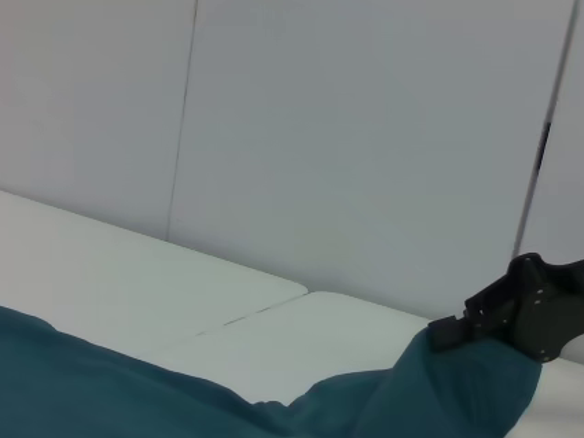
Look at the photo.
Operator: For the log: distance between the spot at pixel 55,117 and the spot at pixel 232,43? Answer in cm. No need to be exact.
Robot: 26
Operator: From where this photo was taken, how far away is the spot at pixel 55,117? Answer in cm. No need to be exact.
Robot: 103
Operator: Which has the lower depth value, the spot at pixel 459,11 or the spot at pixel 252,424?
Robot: spot at pixel 252,424
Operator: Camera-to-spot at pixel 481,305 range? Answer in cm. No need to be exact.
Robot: 56
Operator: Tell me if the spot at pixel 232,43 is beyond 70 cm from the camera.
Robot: yes
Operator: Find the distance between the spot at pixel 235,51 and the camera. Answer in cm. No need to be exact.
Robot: 91
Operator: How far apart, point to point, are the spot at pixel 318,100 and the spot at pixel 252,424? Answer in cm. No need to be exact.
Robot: 45
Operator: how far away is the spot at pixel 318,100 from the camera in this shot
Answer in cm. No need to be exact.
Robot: 88
